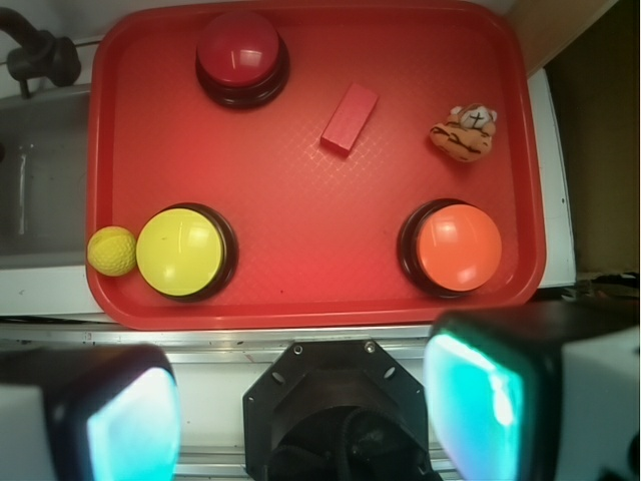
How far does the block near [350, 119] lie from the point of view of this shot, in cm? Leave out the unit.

28.1

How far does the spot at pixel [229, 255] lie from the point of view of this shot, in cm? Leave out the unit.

27.0

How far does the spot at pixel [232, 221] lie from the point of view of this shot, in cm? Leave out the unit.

28.8

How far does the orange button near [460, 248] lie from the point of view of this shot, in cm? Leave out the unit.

25.6

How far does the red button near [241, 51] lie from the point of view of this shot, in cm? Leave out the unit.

26.8

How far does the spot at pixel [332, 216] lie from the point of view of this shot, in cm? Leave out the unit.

28.9

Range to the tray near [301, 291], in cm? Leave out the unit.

28.6

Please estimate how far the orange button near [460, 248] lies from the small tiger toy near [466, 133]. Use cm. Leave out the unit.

9.7

